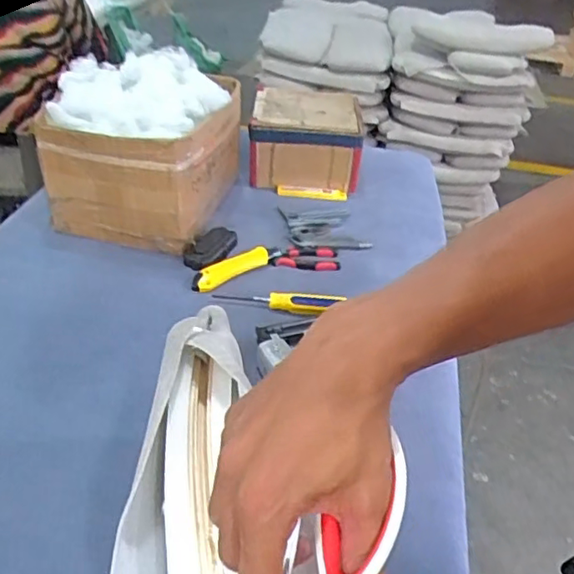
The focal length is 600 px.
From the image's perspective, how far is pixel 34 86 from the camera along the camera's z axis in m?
1.97

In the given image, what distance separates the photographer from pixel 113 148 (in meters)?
0.87

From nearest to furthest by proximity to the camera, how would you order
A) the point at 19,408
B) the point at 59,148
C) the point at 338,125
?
the point at 19,408, the point at 59,148, the point at 338,125

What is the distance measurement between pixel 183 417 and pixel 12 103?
1961 millimetres

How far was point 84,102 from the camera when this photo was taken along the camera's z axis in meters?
0.99

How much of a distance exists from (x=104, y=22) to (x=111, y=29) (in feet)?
0.30

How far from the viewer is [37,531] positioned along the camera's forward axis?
0.58m

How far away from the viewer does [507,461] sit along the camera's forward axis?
1.60 m

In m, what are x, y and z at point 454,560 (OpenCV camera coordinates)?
(0.166, 0.271, 0.593)

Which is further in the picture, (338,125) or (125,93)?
(338,125)

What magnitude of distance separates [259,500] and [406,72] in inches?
64.58

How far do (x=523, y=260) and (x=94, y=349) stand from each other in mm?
614

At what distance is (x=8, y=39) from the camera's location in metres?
1.94

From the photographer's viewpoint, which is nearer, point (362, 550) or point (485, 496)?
point (362, 550)

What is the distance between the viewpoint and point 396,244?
3.454ft

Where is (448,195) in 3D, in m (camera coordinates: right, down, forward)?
(0.547, -0.309, 2.025)

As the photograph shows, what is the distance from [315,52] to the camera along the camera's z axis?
2595mm

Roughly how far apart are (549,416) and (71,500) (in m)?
1.39

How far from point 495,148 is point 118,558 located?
6.204 ft

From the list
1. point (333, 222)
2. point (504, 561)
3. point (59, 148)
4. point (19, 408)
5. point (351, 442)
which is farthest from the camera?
point (504, 561)

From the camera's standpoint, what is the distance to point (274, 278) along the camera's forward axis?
932mm

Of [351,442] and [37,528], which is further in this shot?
[37,528]

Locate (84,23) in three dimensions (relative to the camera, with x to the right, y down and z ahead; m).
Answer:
(-0.740, -0.963, 2.188)
